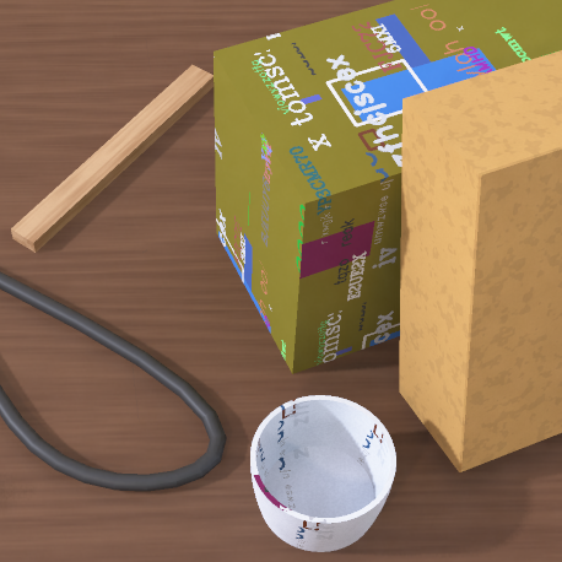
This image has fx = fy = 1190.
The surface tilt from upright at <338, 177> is 90 degrees.
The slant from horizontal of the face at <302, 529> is 86 degrees.
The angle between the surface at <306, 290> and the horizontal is 90 degrees.
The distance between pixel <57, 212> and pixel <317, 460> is 5.6 inches.
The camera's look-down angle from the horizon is 52 degrees.
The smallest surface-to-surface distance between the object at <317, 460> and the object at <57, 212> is 4.9 inches.
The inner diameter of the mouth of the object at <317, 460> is 1.7 inches.
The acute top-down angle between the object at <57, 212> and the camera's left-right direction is 55 degrees.
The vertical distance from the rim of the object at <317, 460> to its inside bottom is 1.0 inches.
